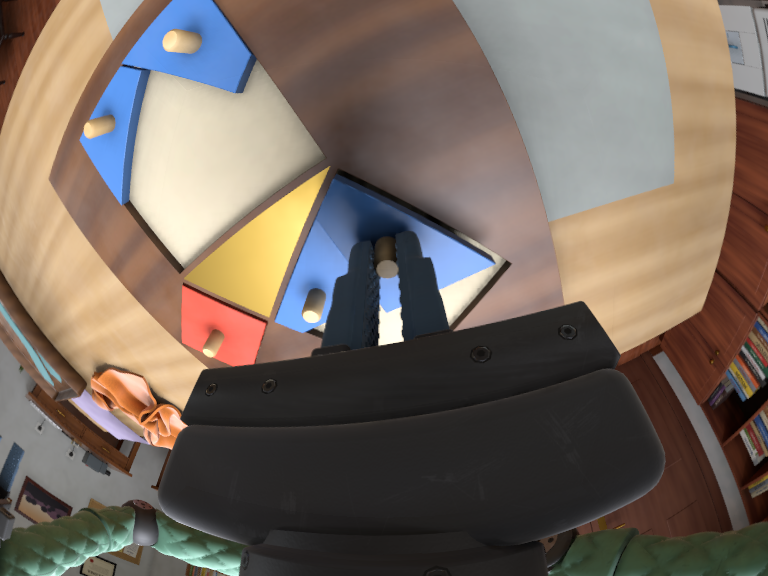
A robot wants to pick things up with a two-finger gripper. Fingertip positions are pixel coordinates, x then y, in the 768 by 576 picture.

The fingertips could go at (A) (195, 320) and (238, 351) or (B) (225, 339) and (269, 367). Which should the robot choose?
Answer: A

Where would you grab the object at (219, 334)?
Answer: [[197, 337], [238, 334]]

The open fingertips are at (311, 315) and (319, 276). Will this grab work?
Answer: Yes

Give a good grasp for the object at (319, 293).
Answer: [[288, 285], [345, 307]]

